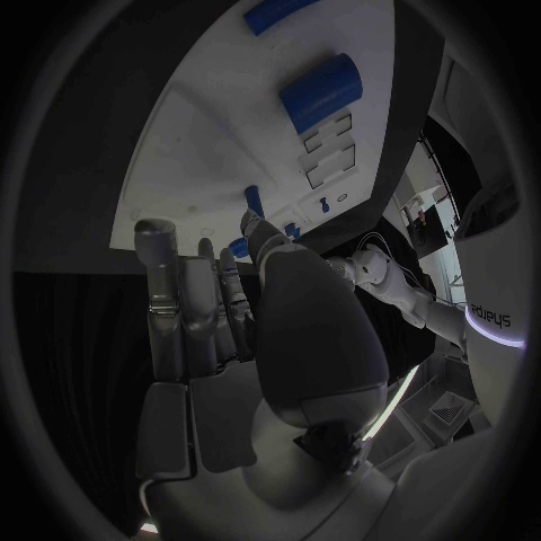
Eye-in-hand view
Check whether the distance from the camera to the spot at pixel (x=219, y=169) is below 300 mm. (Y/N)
Y.
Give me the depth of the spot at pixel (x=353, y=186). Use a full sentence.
Seen from the camera, the spot at pixel (x=353, y=186) lies at a depth of 243 mm.
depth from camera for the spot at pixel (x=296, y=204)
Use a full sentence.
The spot at pixel (x=296, y=204) lies at roughly 253 mm from the camera.
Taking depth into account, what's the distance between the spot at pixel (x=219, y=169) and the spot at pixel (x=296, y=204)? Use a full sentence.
The spot at pixel (x=296, y=204) lies at a distance from the spot at pixel (x=219, y=169) of about 155 mm.
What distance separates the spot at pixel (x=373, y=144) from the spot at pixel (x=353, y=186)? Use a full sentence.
The spot at pixel (x=373, y=144) and the spot at pixel (x=353, y=186) sit about 93 mm from each other.
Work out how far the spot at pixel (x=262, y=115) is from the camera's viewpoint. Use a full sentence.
In camera coordinates, the spot at pixel (x=262, y=115) has a depth of 100 mm.
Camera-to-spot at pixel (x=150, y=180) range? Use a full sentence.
From the viewpoint of this photo, the spot at pixel (x=150, y=180) is 105 mm away.
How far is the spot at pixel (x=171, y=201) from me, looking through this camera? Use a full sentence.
From the viewpoint of this photo, the spot at pixel (x=171, y=201) is 139 mm away.
